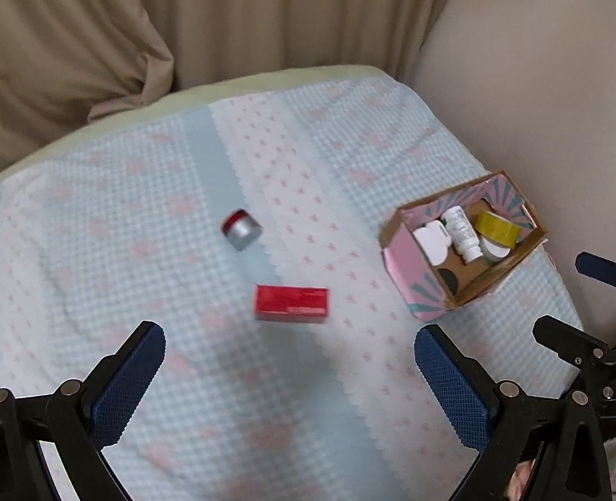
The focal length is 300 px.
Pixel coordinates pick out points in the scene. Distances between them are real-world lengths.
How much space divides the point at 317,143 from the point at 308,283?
329 mm

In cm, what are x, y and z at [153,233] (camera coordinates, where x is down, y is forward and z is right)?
(-3.0, 48.8, -27.9)

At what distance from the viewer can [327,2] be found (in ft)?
2.072

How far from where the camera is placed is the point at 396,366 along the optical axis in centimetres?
44.2

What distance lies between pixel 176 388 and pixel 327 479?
0.264 meters

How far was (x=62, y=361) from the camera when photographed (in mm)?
349

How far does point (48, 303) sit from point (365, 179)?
685 millimetres

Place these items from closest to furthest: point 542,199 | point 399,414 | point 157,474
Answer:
1. point 157,474
2. point 399,414
3. point 542,199

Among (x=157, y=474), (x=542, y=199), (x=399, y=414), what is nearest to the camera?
(x=157, y=474)

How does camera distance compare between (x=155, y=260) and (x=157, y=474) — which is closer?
(x=157, y=474)

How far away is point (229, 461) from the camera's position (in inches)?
13.33

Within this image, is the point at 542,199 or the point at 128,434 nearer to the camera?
the point at 128,434

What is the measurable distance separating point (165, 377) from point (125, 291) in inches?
6.39

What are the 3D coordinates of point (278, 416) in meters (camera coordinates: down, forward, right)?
(0.243, 0.386, -0.041)

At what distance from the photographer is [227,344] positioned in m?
0.426

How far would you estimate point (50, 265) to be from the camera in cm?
41.8

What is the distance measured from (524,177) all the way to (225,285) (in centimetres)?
85.6

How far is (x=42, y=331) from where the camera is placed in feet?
1.182

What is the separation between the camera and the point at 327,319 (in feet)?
1.536

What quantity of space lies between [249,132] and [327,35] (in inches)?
17.86

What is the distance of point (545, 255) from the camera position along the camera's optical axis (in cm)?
58.2

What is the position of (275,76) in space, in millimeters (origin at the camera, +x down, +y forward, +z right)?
(-503, 758, -87)
